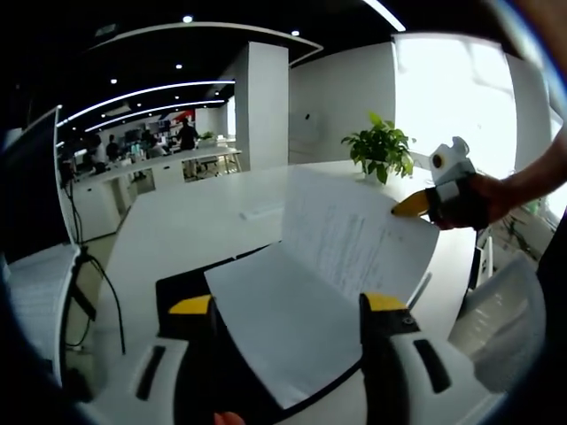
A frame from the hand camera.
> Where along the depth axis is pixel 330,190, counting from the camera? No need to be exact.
11 inches
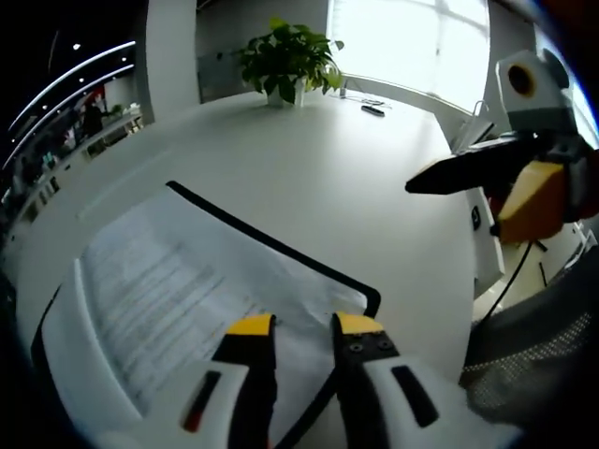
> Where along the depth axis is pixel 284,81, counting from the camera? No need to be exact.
19 inches
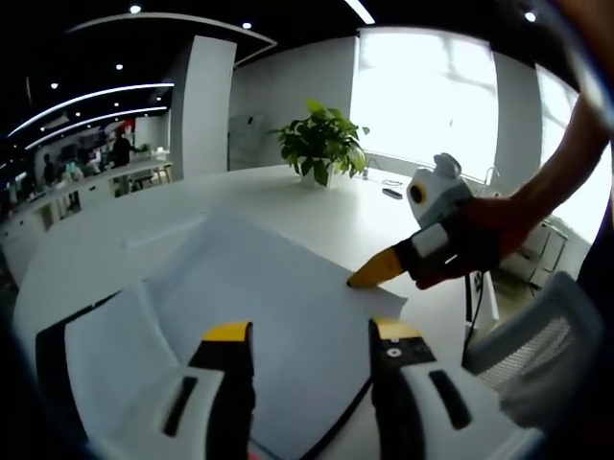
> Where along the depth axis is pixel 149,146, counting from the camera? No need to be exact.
135 inches
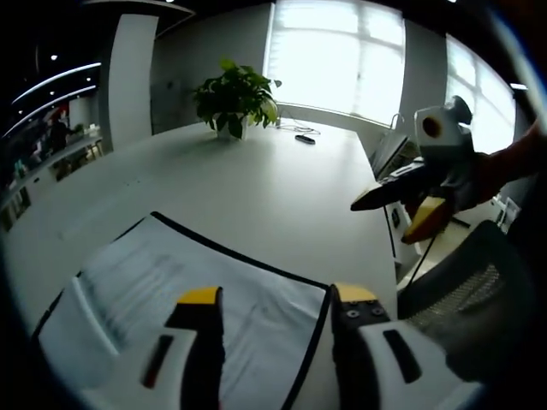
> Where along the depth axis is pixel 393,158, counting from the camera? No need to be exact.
25 inches
